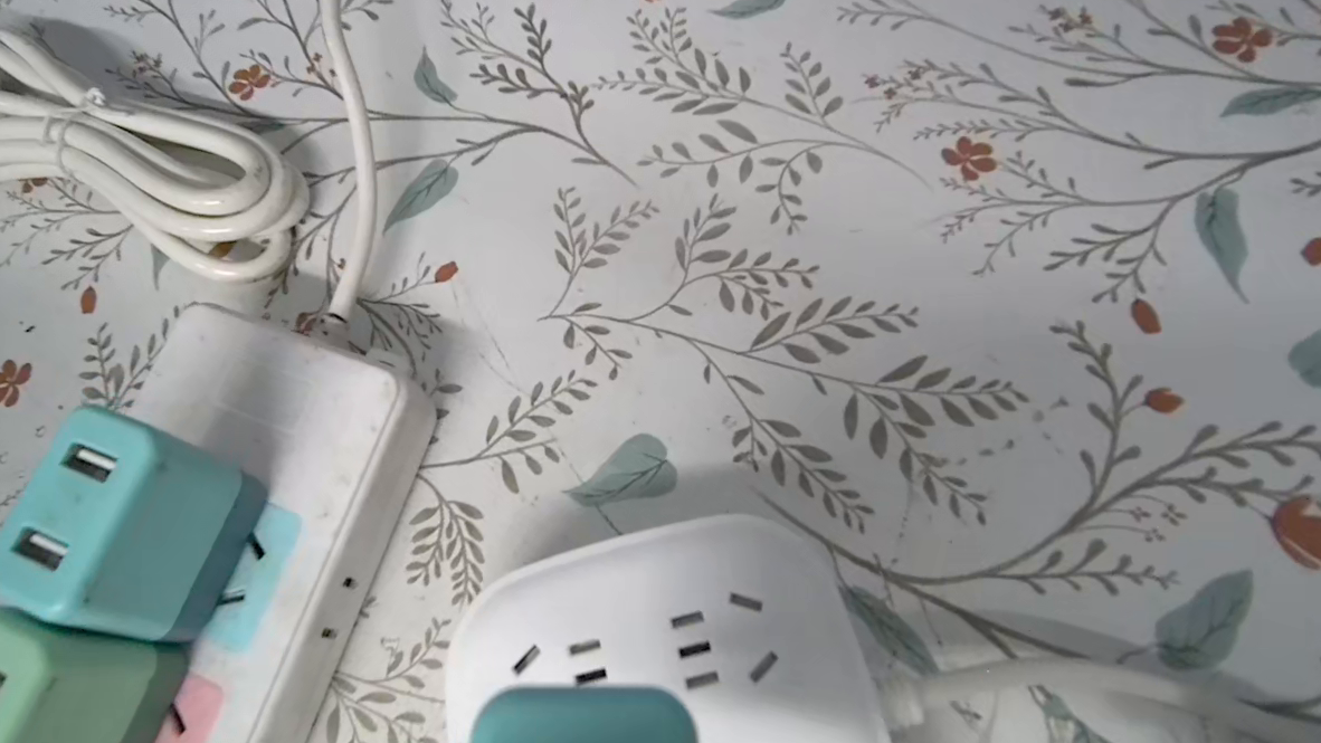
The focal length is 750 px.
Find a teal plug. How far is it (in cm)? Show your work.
Pixel: (123, 534)
Endpoints: (25, 491), (225, 585)
Apparent size = √((225 − 25)² + (585 − 491)²) = 221 px
Actual size ≈ 4.9 cm
Depth = focal length × actual size / apparent size = 750 × 4.9 / 221 = 16.6 cm
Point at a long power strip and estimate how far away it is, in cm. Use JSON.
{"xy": [324, 422], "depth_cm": 20.8}
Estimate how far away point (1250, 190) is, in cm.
22.2
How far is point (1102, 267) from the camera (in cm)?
22.1
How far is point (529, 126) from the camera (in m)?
0.266
